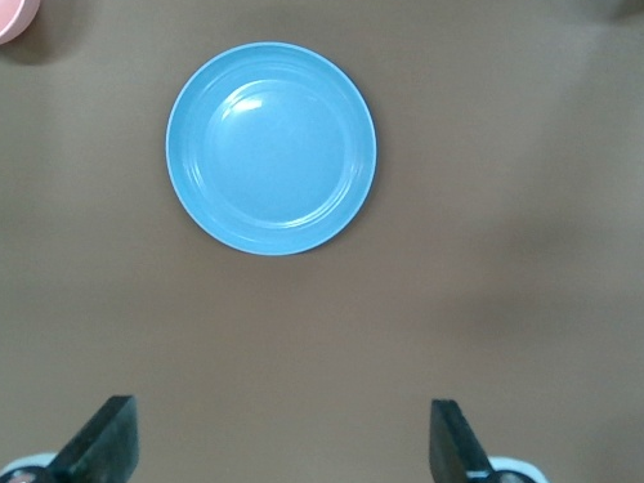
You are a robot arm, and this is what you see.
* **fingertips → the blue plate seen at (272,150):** 13.9 inches
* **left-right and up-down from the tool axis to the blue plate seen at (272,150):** left 1.3 inches; up 3.9 inches
